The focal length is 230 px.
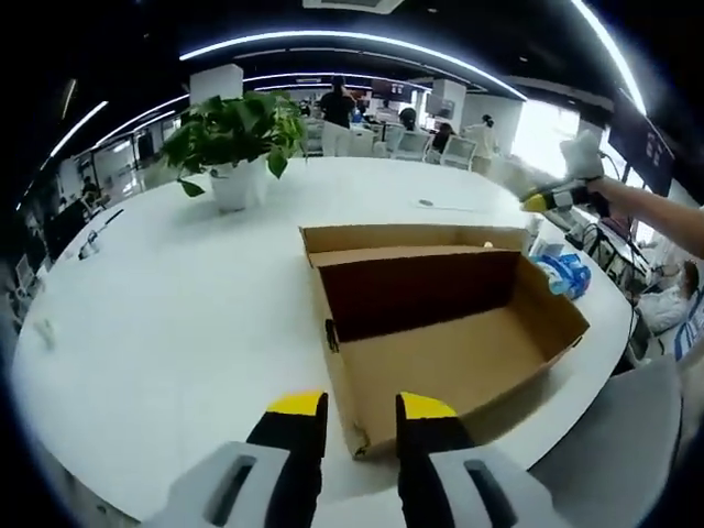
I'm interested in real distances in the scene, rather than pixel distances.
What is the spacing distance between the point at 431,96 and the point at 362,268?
380.4 centimetres

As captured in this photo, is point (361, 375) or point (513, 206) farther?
point (513, 206)

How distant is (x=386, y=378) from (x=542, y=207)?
0.35m

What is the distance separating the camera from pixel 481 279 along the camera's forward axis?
284 millimetres

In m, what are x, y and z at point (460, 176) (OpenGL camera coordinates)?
(0.471, 0.536, -0.962)

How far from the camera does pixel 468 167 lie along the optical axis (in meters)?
2.64

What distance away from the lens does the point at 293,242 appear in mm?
390

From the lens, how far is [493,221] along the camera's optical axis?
1.914 ft

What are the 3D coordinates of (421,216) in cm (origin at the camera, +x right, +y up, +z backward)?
(14.1, 17.1, -52.7)

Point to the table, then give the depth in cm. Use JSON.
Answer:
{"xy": [165, 319], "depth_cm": 23.4}

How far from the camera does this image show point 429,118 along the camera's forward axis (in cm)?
282.4

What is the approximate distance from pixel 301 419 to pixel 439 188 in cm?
82.3

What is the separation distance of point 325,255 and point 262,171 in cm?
32.0

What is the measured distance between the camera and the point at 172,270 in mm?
307

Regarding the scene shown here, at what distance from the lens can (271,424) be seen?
7.2cm

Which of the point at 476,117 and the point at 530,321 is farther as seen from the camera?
the point at 476,117

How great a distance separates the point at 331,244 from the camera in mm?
352

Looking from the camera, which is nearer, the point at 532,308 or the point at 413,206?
the point at 532,308
